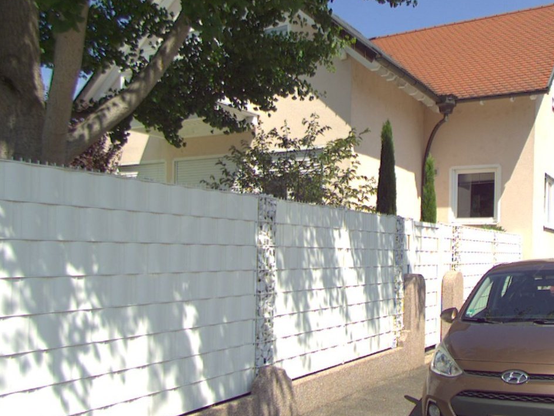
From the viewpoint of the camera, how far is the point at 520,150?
1365cm

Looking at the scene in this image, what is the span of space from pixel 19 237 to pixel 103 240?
1.79ft

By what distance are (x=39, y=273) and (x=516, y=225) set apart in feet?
40.7

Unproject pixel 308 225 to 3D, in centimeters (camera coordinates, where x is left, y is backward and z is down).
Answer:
(-32, -570, 17)

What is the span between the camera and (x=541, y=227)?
13998 mm

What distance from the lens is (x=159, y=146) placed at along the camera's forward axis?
14949 mm

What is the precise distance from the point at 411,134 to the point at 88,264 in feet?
38.8

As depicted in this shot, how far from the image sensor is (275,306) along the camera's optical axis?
5.13 meters

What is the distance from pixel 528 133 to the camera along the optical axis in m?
13.6

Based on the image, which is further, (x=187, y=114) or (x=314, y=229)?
(x=187, y=114)

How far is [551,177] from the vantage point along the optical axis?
15.6 metres

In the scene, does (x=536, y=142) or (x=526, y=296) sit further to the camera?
(x=536, y=142)

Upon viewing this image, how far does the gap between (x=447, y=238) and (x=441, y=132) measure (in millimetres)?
6357

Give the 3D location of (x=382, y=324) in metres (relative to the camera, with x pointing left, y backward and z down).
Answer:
(-1.29, -6.96, 1.37)

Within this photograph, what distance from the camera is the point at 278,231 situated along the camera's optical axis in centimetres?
527

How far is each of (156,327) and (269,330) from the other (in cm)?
130

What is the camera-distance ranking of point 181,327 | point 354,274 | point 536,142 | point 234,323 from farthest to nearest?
1. point 536,142
2. point 354,274
3. point 234,323
4. point 181,327

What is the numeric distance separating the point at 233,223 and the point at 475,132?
36.5 feet

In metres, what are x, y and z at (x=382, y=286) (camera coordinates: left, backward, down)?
(-1.29, -7.00, 0.92)

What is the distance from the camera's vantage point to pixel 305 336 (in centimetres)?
556

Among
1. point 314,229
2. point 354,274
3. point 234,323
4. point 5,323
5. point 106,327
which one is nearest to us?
point 5,323

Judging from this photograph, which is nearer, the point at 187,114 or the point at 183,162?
the point at 187,114

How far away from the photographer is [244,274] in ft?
15.9
